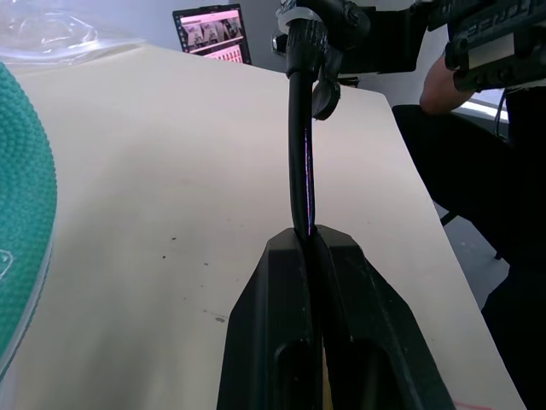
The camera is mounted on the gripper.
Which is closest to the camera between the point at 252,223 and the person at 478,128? The closer one is the point at 252,223.
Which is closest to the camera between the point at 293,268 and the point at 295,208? The closer one is the point at 293,268.
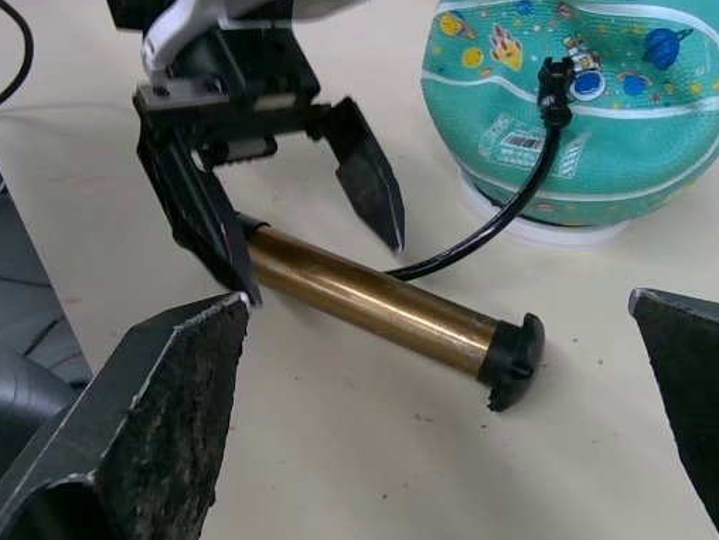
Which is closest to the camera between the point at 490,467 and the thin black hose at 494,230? The closer one is the point at 490,467.
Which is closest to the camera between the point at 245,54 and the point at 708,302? The closer one is the point at 708,302.
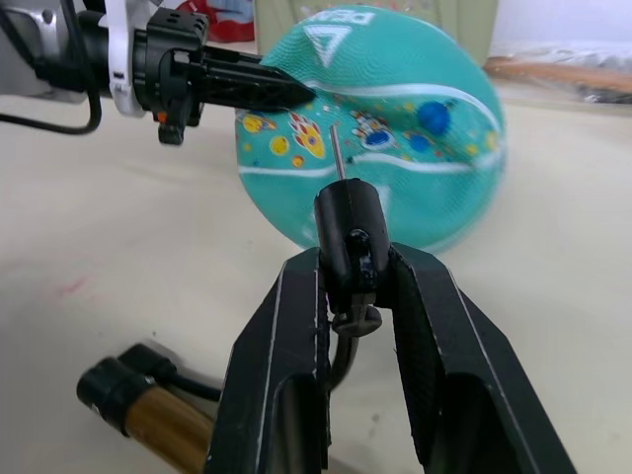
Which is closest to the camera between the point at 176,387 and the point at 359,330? The closer one is the point at 359,330.
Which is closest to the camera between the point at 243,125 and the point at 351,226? The closer one is the point at 351,226.
